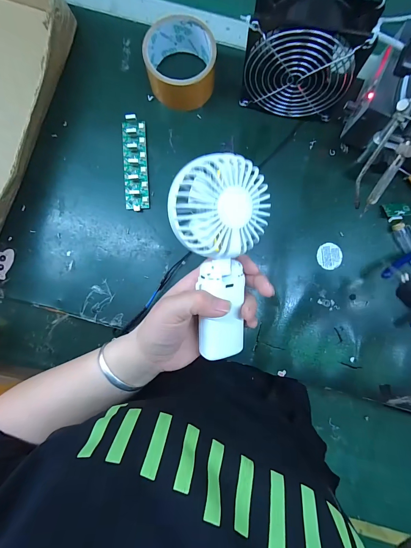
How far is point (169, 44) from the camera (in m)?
0.32
